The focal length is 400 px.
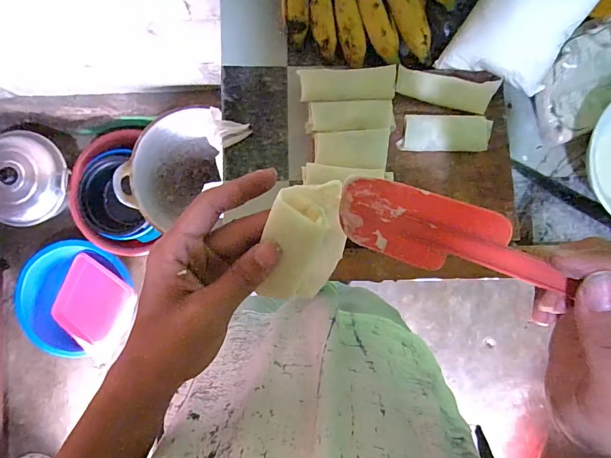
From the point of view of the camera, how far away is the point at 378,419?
285mm

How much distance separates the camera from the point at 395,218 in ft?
0.813

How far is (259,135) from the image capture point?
1.547 feet

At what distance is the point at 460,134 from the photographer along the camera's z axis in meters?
0.432

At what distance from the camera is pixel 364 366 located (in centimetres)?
35.7

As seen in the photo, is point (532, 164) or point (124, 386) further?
point (532, 164)

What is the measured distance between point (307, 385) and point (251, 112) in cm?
31.2

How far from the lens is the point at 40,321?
4.022ft

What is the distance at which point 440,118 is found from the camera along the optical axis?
43.1 centimetres

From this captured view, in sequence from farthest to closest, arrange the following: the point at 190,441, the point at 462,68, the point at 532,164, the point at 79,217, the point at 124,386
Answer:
the point at 79,217 → the point at 532,164 → the point at 462,68 → the point at 190,441 → the point at 124,386

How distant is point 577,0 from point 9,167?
1.282m

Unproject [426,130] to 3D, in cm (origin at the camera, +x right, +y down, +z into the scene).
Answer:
(12.8, -10.5, 43.6)

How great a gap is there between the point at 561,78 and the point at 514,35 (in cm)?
9.2

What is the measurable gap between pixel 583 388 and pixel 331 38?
0.404 meters

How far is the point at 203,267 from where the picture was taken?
0.881 feet

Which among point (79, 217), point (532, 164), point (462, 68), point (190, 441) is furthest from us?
point (79, 217)

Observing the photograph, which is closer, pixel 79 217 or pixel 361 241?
pixel 361 241

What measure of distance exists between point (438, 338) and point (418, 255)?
119.5 cm

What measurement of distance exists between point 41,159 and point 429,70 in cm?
109.8

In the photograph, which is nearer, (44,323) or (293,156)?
(293,156)

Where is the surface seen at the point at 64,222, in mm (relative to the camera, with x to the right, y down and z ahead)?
(-740, -20, 1198)

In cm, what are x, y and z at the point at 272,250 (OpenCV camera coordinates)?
(-2.2, 1.4, 26.2)

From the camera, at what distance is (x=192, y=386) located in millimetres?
355
